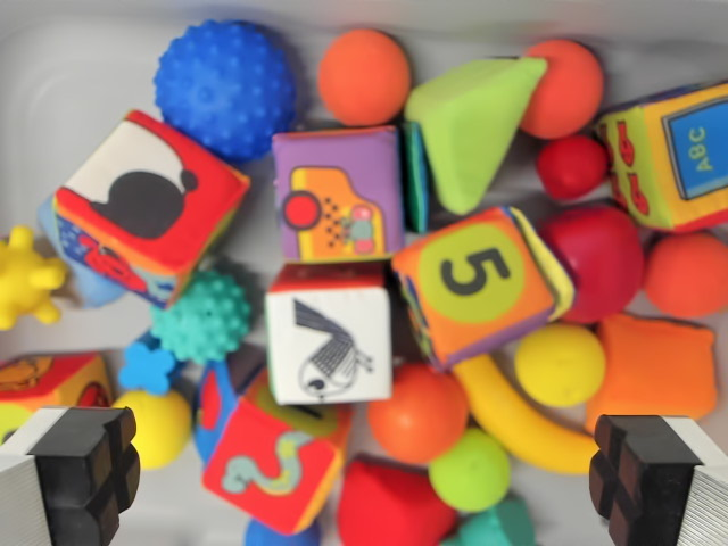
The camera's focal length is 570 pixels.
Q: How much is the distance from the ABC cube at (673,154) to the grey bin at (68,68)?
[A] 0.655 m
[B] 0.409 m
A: [B] 0.409 m
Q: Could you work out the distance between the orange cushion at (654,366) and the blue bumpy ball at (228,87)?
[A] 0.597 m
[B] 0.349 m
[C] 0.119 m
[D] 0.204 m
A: [B] 0.349 m
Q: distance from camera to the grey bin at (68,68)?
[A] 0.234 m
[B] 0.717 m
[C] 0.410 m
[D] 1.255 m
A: [C] 0.410 m
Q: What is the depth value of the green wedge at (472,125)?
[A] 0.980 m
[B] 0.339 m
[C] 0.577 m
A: [B] 0.339 m
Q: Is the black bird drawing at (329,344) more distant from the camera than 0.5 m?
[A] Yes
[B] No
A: [B] No
